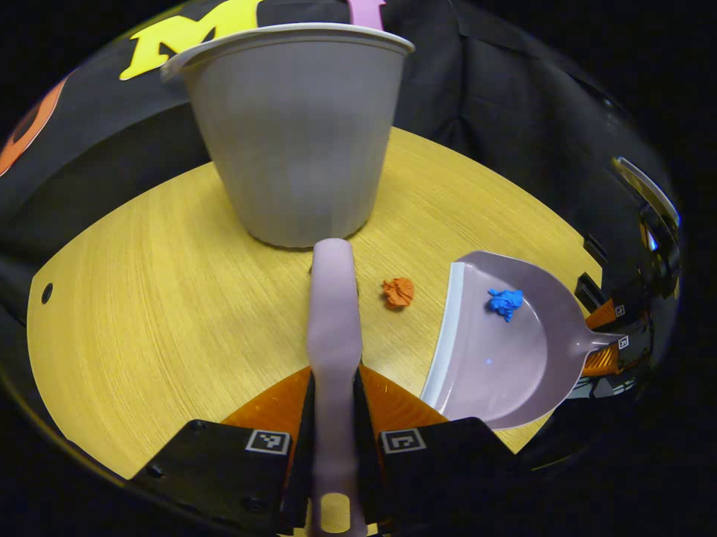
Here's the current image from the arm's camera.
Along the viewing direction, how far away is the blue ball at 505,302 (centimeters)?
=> It's about 23.5 cm away.
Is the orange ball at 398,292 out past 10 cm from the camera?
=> Yes.
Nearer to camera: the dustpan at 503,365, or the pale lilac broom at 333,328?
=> The pale lilac broom is closest.
